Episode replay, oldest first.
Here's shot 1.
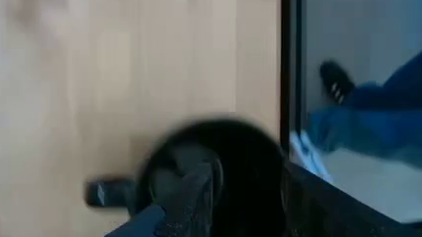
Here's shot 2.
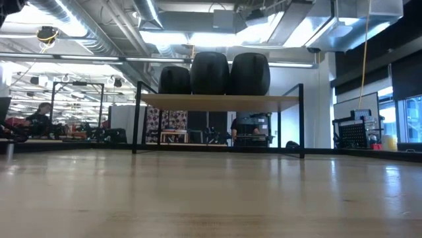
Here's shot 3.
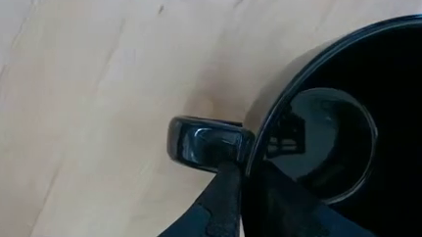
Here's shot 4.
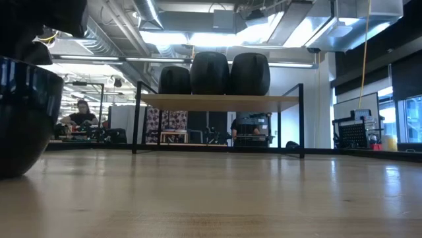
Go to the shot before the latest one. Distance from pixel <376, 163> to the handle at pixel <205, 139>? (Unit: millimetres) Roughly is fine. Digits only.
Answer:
102
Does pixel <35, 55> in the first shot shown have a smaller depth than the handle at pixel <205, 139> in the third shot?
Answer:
No.
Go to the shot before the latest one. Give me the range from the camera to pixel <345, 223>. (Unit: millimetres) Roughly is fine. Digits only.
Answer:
65
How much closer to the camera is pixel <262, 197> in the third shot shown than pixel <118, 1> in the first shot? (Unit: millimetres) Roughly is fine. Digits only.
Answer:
171
